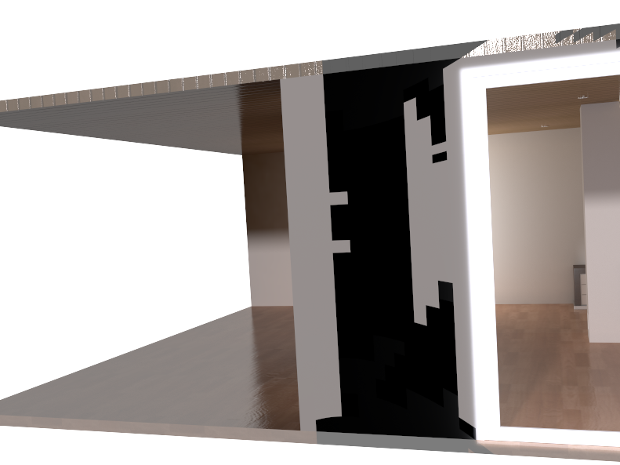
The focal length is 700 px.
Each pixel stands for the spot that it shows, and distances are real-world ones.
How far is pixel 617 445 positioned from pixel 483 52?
9.21 feet

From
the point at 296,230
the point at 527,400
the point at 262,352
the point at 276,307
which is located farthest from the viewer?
the point at 276,307

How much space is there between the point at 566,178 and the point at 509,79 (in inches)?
252

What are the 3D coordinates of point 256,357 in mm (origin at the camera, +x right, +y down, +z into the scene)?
(-622, 1465, 8118)

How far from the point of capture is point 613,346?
7.56 m

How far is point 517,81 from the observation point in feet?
15.5

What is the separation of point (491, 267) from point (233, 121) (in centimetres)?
381

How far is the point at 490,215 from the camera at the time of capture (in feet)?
15.9

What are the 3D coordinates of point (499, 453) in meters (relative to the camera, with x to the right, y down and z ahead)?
(1.34, 1.57, 4.87)

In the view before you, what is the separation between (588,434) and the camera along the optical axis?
15.4ft

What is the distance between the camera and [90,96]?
19.2ft

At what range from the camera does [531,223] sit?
10.8 meters

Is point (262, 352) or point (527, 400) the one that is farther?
point (262, 352)

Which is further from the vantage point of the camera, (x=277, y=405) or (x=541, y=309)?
(x=541, y=309)

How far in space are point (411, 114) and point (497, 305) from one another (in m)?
6.69

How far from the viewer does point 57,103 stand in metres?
5.96

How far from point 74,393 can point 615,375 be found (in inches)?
206

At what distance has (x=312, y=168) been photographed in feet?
17.1

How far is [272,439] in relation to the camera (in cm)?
546

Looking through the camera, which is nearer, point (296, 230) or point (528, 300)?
point (296, 230)

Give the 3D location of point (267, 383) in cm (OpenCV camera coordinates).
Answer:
(-42, 150, 688)

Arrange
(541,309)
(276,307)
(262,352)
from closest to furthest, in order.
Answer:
1. (262,352)
2. (541,309)
3. (276,307)

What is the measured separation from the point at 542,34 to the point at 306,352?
2830mm
